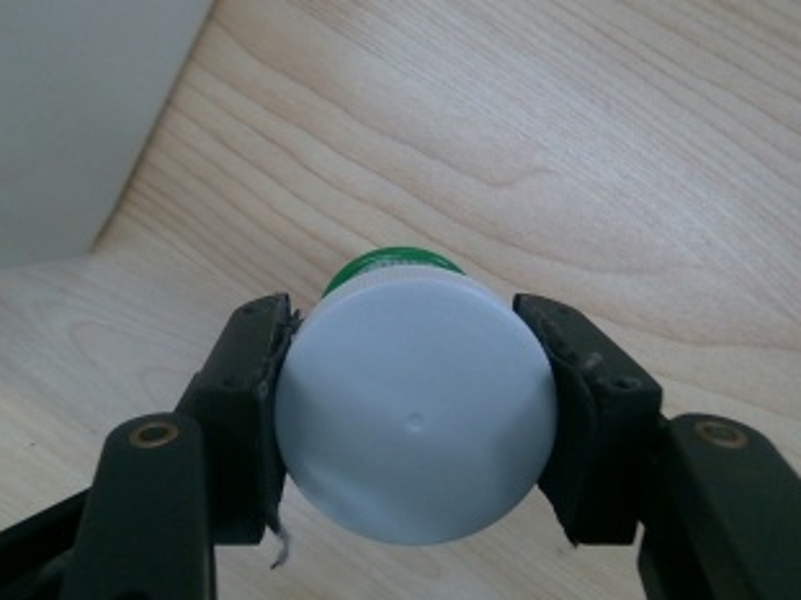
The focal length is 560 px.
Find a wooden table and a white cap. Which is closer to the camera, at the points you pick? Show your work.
Wooden table: pixel (637, 142), depth ≈ 16.6 cm
White cap: pixel (415, 410), depth ≈ 8.1 cm
Comparison: 8.1 < 16.6
Answer: white cap
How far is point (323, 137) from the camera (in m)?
0.175
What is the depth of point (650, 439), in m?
0.073
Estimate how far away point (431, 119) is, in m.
0.171
